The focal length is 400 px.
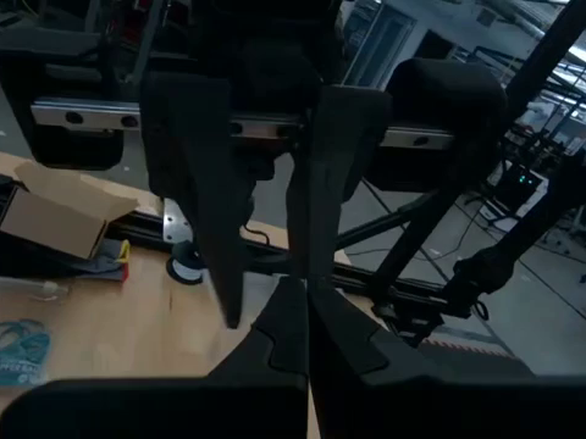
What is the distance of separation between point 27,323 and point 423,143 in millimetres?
458

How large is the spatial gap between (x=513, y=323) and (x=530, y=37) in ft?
11.947

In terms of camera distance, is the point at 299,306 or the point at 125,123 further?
the point at 125,123

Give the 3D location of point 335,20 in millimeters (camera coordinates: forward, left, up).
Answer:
(155, -16, 78)

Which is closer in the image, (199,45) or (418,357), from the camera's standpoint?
(418,357)

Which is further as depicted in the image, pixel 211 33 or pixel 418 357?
pixel 211 33

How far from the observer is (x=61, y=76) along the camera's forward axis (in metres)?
0.138

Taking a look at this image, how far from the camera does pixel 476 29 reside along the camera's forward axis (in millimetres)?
4924

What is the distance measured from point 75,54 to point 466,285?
3.075ft

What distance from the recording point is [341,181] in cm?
14.0

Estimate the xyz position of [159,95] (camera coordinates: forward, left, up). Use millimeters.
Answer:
(129, 45, 41)

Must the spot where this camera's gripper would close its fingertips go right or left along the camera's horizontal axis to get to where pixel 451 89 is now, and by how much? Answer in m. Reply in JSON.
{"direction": "right", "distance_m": 0.057}

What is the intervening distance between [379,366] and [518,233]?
0.965m

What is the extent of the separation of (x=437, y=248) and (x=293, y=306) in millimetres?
3718

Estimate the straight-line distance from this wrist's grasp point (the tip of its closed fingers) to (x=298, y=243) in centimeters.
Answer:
3.2

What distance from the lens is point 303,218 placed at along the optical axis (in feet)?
0.449

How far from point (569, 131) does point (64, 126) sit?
5715 millimetres

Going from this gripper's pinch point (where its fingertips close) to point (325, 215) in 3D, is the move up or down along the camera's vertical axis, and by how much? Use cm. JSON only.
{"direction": "up", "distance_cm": 2.1}

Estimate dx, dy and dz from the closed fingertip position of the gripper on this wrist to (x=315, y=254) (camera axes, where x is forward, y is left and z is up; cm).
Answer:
(1.7, -0.4, 0.9)

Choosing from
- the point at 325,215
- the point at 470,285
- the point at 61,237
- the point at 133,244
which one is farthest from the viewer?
the point at 470,285

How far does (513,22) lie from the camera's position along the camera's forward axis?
4802mm

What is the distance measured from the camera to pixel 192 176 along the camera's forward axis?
5.09 inches

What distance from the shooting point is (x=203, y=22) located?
144 millimetres

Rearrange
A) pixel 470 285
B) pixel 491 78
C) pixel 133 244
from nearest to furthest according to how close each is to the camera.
pixel 491 78
pixel 133 244
pixel 470 285

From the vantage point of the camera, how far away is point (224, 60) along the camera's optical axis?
0.148 meters

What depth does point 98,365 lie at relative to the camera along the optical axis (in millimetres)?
424

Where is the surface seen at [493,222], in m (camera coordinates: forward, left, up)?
(5.082, -2.502, -0.039)
